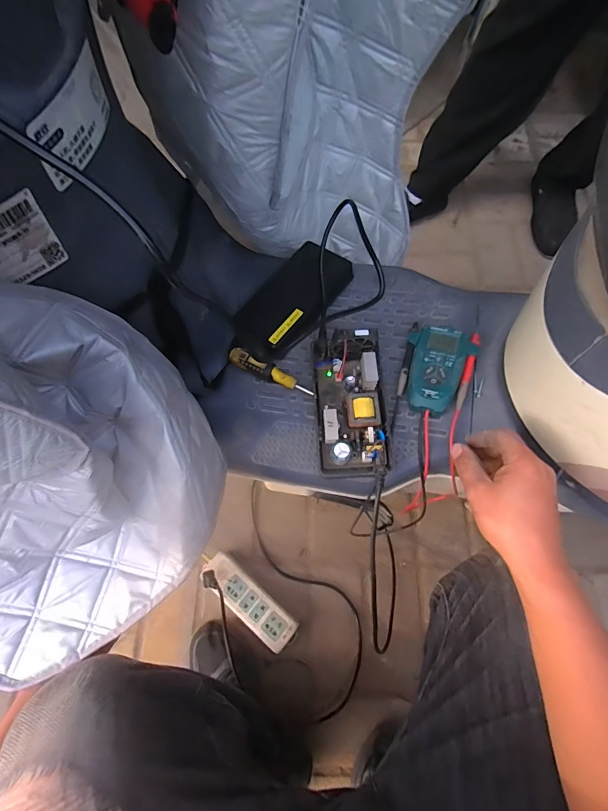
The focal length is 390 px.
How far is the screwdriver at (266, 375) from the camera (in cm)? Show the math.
Edge pixels: (229, 353), (314, 395)
True span parallel to the image plane ~ 12.2 cm
Span in the image = sqrt((314 - 229)**2 + (395 - 353)**2) = 95 px
Depth = focal length * true span / span in the image = 390 * 12.2 / 95 = 50.1 cm
